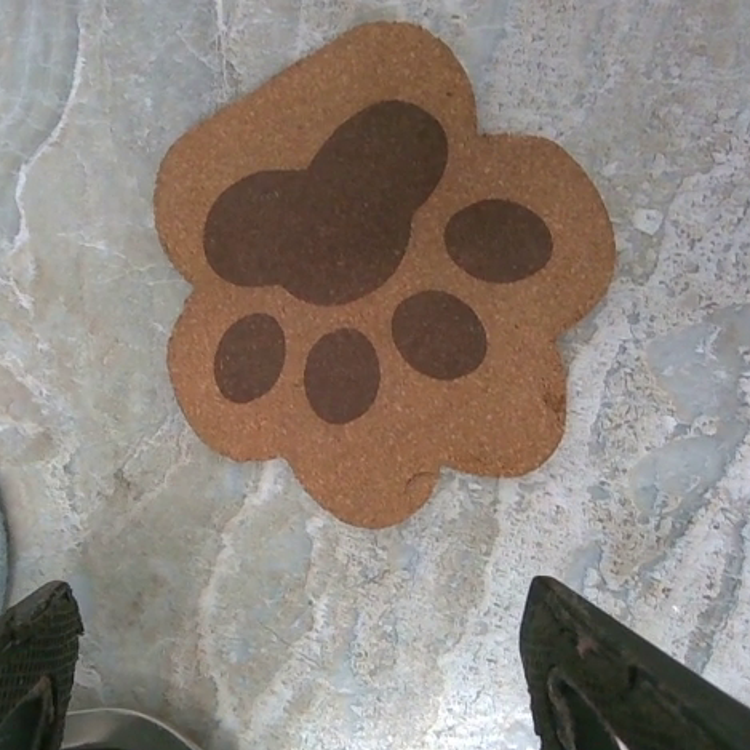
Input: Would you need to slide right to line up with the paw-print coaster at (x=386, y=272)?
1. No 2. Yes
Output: 2
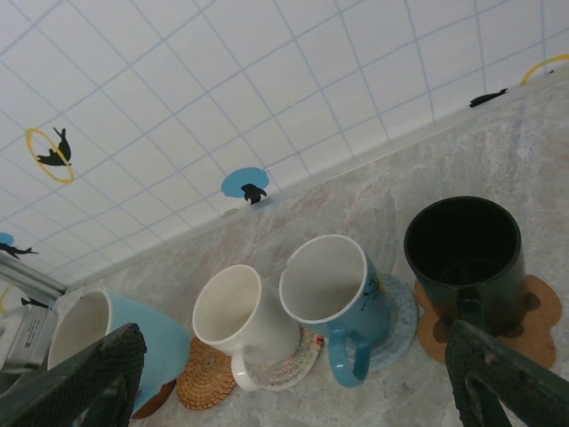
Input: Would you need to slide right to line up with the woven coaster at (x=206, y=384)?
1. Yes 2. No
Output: 2
